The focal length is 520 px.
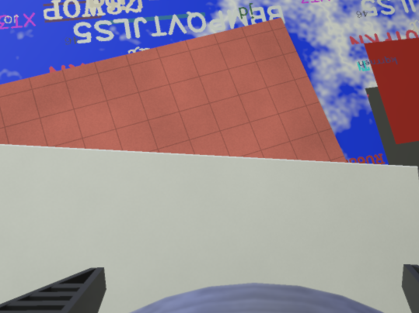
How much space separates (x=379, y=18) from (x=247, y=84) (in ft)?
0.315

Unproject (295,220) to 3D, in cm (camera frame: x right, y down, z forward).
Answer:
(3.2, 2.4, 19.2)

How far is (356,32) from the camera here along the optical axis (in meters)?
0.300

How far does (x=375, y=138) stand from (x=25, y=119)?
0.182 meters

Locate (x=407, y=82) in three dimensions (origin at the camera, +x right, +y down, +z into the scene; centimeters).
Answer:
(11.4, -4.2, 29.1)

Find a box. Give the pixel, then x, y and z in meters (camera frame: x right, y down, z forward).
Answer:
(160,226), at (-0.017, 0.025, 0.187)

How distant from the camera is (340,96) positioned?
28.5 centimetres

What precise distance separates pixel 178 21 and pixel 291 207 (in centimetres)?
14.6

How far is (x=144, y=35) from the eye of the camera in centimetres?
28.8

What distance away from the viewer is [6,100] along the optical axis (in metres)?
0.268

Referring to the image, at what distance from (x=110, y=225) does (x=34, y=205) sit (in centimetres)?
2.7

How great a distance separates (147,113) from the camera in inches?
10.68

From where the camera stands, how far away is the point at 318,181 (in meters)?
0.198

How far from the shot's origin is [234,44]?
0.290 m

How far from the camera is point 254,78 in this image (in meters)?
0.283
